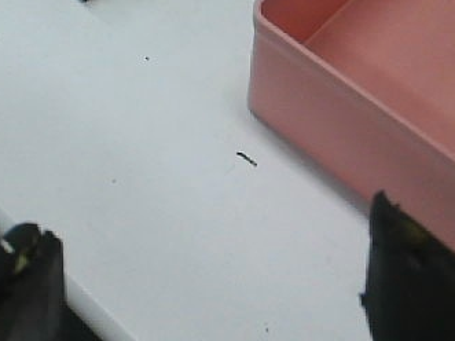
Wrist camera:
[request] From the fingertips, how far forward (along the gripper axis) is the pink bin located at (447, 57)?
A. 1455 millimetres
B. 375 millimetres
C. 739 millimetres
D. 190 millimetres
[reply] B.
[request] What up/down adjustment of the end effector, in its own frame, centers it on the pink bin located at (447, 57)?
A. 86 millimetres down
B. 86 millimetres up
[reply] A.
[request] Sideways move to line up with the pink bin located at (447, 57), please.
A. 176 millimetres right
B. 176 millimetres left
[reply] A.
